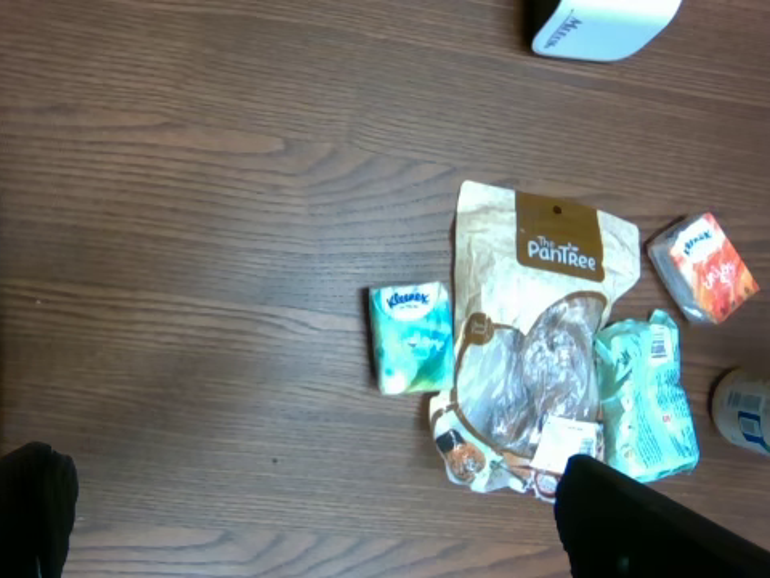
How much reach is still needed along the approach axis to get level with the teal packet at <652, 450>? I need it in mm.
The fingertips would draw level with the teal packet at <652, 450> after a forward move of 224 mm.
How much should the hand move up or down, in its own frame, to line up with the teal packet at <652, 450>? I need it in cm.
The gripper's vertical error to the teal packet at <652, 450>, expressed in its own frame, is 20.5 cm down.
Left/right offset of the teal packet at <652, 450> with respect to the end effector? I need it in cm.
The arm's lateral step to align the jaws with the teal packet at <652, 450> is 25.5 cm right.
